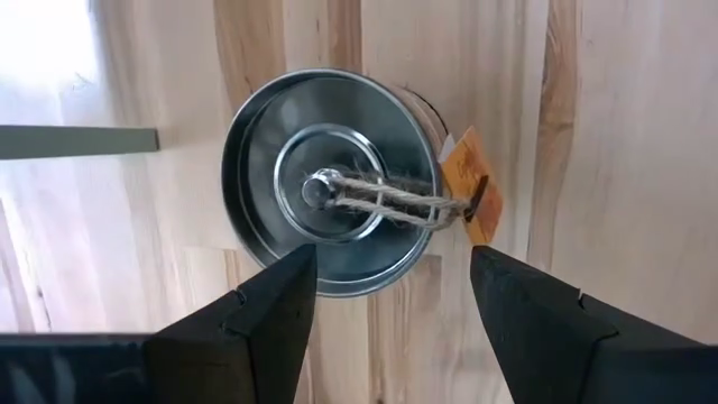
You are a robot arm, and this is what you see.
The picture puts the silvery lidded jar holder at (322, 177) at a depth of 11 cm.
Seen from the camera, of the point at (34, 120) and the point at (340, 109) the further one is the point at (34, 120).
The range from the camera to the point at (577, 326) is 6 cm.
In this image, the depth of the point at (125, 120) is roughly 24 cm.
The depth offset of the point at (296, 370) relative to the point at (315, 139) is -3 cm.
